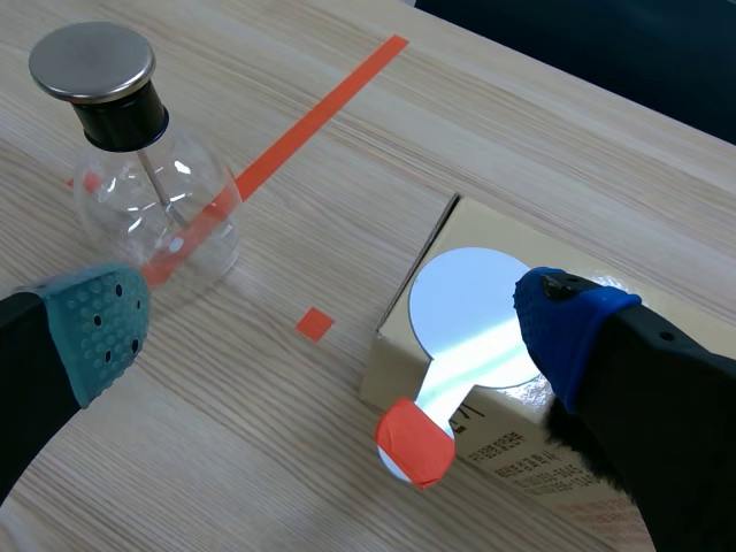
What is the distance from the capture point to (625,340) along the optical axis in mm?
78

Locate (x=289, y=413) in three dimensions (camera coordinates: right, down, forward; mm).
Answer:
(-52, 86, 276)

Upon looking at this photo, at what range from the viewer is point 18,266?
0.316m

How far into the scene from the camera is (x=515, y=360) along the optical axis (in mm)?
190

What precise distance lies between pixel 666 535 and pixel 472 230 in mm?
170

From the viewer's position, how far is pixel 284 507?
0.249m

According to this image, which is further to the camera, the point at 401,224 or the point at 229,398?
the point at 401,224

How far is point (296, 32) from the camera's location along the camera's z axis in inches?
19.10

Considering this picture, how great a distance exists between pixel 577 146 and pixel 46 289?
0.436 meters

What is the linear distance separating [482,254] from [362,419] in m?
0.129

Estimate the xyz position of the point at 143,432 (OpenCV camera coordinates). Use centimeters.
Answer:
(-13.7, 9.5, 26.4)

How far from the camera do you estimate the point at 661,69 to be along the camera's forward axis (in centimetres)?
45.5

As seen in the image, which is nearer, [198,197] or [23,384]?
[23,384]

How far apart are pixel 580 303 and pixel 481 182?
12.29 inches

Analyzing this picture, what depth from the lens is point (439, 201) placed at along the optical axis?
1.219 ft

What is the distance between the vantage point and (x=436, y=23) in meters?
0.511

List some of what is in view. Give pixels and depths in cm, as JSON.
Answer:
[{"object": "white paddle", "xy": [467, 304], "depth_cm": 20.3}]

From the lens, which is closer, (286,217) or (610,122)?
(286,217)
